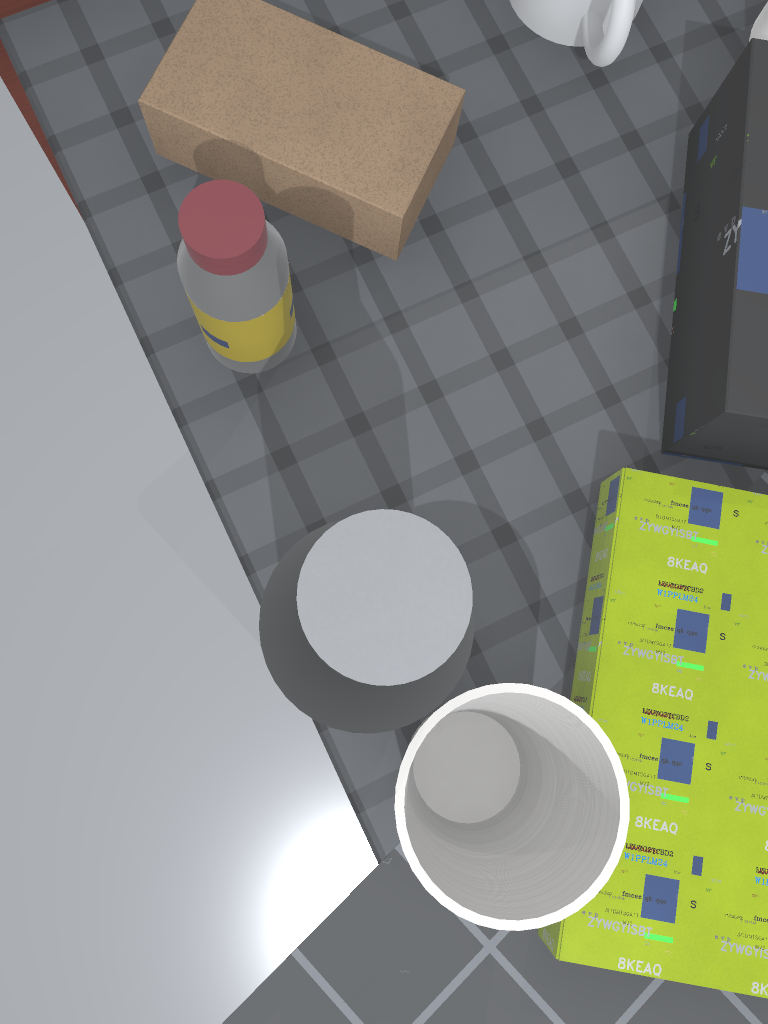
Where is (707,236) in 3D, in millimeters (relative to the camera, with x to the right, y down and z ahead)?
(143, -122, 374)

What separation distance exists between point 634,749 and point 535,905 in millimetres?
92

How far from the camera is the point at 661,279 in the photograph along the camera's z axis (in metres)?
0.409

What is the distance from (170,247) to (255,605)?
0.861 meters

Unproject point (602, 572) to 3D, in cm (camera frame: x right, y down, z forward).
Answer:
(9.3, 2.6, 35.9)

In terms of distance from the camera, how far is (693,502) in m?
0.357

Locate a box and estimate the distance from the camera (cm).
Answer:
(303, 119), 36.9 cm

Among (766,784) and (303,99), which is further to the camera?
(303,99)

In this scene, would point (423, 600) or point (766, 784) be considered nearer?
point (423, 600)

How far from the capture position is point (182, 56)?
37.1 cm

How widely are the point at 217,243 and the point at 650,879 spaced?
0.945 feet

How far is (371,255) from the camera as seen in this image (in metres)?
0.403

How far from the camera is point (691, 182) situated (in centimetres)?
40.7

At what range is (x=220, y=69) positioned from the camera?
371 millimetres

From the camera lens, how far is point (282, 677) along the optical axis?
0.223 meters

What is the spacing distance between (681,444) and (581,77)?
0.199 m

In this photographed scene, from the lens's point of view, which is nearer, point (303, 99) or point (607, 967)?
point (607, 967)

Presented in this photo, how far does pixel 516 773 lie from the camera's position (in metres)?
0.360
